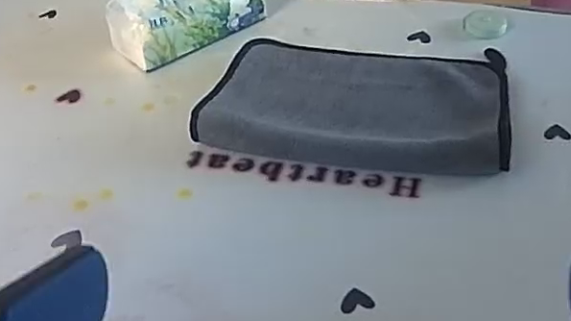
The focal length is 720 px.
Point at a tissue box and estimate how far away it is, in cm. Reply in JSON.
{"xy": [198, 4], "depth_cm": 81.8}
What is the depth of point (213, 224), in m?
0.600
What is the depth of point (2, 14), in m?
0.956
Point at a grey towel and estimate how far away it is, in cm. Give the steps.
Position in the image: (305, 104)
Endpoints: (201, 100), (508, 114)
Size in pixels = sqrt((508 - 201)^2 + (114 - 100)^2) = 307 px
Actual size ≈ 30.0 cm
Depth = focal length * actual size / size in pixels = 720 * 30.0 / 307 = 70.4 cm
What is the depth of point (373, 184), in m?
0.636
